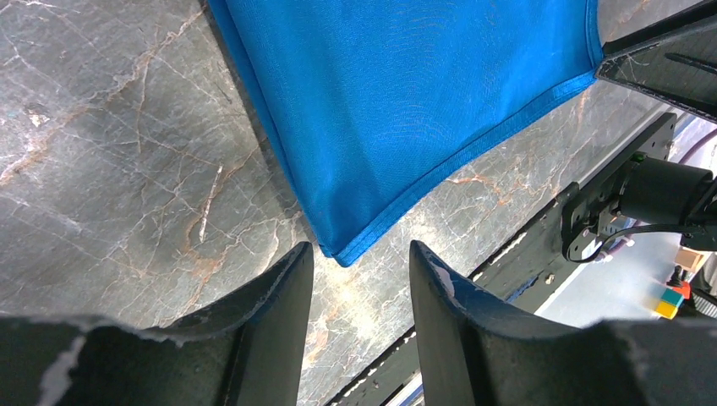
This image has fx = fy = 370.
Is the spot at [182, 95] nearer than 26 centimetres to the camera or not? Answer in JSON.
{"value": true}
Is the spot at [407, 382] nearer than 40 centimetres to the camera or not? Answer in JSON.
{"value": true}
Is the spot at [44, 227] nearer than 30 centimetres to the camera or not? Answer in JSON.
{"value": true}
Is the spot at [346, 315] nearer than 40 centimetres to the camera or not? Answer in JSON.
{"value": true}
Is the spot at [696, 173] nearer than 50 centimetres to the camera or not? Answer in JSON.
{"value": true}
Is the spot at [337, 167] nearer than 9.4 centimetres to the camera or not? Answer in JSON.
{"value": false}
